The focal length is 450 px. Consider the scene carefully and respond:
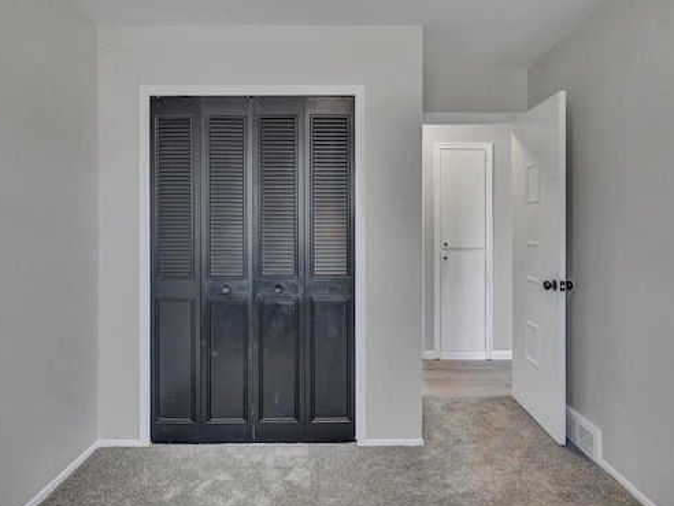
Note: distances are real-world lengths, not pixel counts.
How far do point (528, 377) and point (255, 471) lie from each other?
190 cm

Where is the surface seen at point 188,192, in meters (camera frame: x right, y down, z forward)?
(-0.88, -0.36, 2.71)

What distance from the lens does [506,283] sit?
4.55 metres

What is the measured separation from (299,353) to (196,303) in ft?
2.24

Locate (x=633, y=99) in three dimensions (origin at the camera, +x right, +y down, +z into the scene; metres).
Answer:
(1.43, -0.74, 2.11)

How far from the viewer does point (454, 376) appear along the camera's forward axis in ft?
13.1

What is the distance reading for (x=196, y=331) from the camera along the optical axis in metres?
2.74

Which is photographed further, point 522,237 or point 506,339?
point 506,339

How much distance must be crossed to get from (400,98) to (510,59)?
3.62 feet

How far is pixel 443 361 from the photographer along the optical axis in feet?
14.6

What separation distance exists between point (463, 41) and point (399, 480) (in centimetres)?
261

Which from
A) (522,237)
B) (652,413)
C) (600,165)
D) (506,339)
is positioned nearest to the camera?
(652,413)

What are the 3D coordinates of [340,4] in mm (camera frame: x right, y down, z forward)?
(21, -1318, 2375)

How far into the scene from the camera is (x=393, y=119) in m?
2.64

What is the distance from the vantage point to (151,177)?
107 inches

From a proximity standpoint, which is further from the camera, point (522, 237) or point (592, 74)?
point (522, 237)

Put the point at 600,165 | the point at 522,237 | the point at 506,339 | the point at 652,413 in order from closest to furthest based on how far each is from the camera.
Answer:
the point at 652,413
the point at 600,165
the point at 522,237
the point at 506,339

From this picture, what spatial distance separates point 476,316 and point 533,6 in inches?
115

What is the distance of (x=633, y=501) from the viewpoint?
6.78 feet

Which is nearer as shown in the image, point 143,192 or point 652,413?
point 652,413

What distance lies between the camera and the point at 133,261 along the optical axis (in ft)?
8.88

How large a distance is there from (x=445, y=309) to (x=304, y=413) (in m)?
2.23

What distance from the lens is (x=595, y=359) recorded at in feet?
8.08
